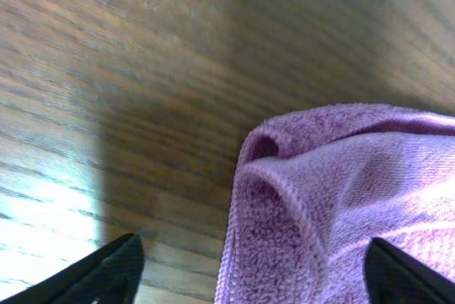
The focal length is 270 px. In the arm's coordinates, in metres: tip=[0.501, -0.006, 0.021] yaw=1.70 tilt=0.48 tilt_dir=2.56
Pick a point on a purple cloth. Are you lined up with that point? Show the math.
Purple cloth: pixel (356, 172)
Going straight down, the gripper lands at: (235, 230)
Error right in the picture ≈ 0.046 m
Error up in the picture ≈ 0.025 m
Picture right, in the arm's axes = (cos(yaw), sin(yaw)) = (cos(1.70), sin(1.70)) = (-0.129, 0.992)
Picture up, in the arm's axes = (-sin(yaw), cos(yaw)) = (-0.992, -0.129)
Move = error right × picture right + error up × picture up = 0.046 × (-0.129, 0.992) + 0.025 × (-0.992, -0.129) = (-0.031, 0.042) m
Goal = tip + move = (0.501, -0.006) + (-0.031, 0.042) = (0.470, 0.036) m
Distance to move = √((-0.031)² + 0.042²) = 0.052 m
Lined up (within 0.02 m)? 0.052 ≥ 0.02, so no
